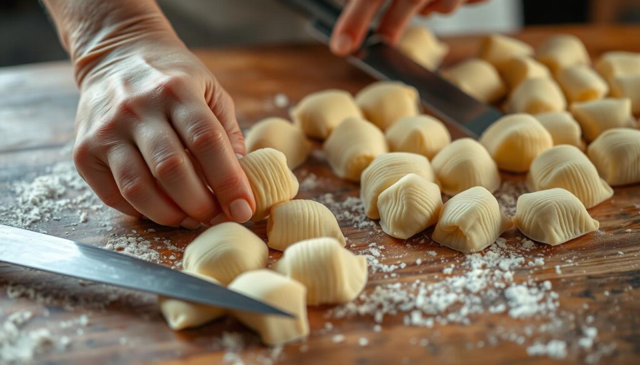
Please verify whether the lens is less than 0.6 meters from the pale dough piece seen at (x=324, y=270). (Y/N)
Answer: Y.
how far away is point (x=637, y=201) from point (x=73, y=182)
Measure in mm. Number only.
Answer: 310
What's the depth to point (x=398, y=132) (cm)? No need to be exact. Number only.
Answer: 57
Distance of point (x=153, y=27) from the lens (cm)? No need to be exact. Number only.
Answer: 55
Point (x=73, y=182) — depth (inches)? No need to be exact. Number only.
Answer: 22
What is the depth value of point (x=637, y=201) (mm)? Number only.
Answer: 528
